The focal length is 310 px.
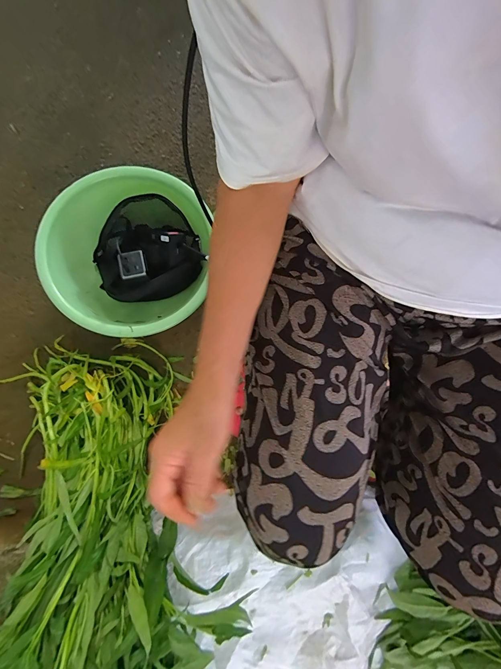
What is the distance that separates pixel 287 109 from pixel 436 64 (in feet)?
0.31

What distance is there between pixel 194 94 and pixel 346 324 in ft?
2.88

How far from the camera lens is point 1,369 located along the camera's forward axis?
2.273ft

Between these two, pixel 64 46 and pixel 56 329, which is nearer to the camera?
pixel 56 329

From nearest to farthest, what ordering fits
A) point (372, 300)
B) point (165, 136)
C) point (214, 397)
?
point (214, 397), point (372, 300), point (165, 136)

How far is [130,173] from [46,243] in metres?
0.23

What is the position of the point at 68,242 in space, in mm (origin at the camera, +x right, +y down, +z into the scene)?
(-385, -195, 653)

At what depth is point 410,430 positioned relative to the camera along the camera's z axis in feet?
1.22

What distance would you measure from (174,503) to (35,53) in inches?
48.79

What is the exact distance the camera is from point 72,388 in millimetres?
605

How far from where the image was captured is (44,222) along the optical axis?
24.28 inches

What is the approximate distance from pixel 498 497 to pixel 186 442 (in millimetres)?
302

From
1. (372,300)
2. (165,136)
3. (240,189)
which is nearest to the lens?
(240,189)

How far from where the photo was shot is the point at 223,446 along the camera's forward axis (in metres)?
0.28

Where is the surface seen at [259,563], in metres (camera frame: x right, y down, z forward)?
(0.016, 0.391, 0.527)

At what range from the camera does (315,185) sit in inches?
11.96

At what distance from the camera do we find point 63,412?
1.911ft

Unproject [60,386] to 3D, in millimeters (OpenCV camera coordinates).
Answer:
(-388, 106, 631)

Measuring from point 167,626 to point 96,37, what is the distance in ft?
4.49

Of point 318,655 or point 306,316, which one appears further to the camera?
point 318,655

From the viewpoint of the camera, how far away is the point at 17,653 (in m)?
0.38

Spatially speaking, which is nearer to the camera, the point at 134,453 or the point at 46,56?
the point at 134,453

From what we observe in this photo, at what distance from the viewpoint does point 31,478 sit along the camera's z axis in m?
0.64
